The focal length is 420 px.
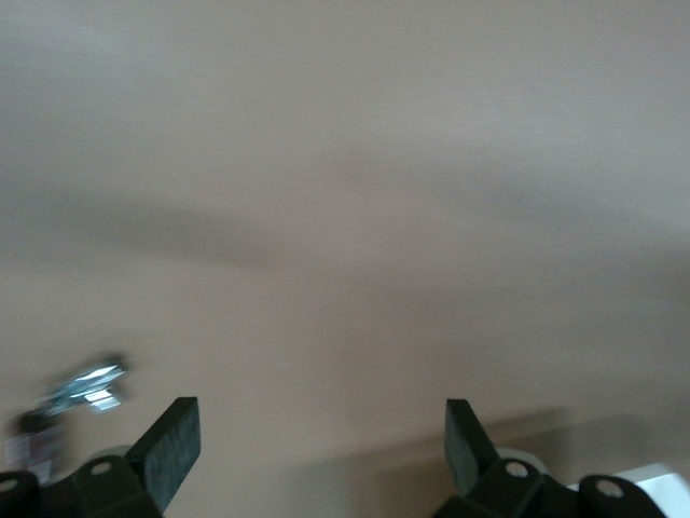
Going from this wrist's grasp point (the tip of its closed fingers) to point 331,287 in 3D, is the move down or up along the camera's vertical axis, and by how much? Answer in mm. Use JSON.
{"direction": "up", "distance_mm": 44}

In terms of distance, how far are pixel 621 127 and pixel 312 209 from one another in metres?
0.237

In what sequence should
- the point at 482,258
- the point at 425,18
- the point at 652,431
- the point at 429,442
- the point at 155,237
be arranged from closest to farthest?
1. the point at 425,18
2. the point at 155,237
3. the point at 482,258
4. the point at 429,442
5. the point at 652,431

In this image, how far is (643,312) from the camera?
367mm

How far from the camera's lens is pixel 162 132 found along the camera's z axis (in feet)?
0.908

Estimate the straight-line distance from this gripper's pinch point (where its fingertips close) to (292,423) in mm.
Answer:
223

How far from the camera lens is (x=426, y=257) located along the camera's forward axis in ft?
1.073

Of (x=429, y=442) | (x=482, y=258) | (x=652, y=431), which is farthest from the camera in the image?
(x=652, y=431)

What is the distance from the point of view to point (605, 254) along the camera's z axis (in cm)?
34.2

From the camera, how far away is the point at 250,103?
0.276 m

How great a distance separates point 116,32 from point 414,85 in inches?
7.51

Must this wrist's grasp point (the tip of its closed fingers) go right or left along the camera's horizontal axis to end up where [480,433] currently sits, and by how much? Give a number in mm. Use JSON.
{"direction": "right", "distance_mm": 50}

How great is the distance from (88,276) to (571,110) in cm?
37.2

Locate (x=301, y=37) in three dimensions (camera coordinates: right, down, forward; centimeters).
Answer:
(-3.0, -14.5, 26.6)

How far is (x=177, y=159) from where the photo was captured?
0.931ft

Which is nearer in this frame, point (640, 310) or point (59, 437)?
point (59, 437)

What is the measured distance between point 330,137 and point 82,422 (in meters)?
0.310

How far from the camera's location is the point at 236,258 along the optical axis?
312mm

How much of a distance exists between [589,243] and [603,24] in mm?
158

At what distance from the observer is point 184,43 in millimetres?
261

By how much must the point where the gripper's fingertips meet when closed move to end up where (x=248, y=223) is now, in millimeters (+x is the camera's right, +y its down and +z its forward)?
(-62, -91, 140)

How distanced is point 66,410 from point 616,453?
51.9 centimetres

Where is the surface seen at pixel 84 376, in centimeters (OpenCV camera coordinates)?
(-20.4, 8.7, 32.0)

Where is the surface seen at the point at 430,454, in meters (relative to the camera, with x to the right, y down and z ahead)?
(0.079, 0.183, 0.399)

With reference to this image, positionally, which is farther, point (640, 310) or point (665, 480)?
point (665, 480)

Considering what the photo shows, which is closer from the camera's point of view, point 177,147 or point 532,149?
point 177,147

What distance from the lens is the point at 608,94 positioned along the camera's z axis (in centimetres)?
29.7
